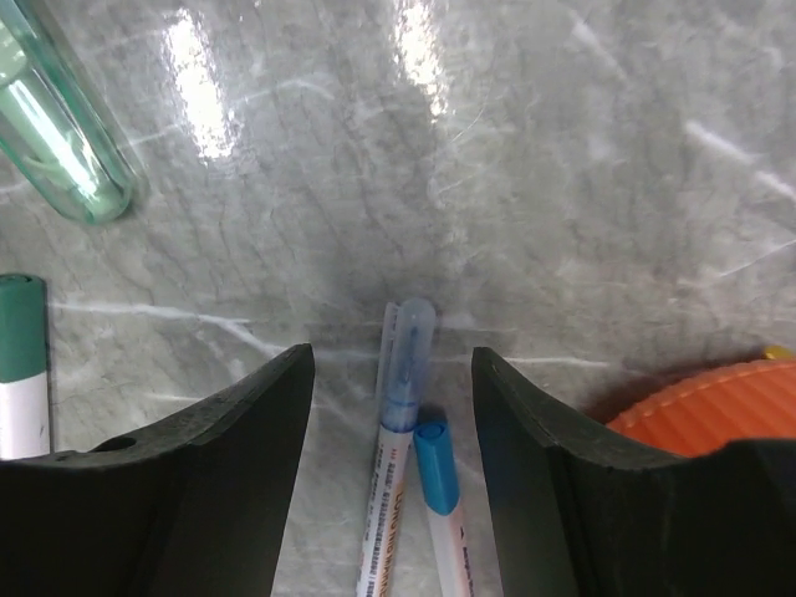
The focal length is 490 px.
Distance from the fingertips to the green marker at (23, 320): 108 millimeters.
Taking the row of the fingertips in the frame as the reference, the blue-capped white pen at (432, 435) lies below it.
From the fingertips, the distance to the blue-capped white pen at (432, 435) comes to 33 millimeters.
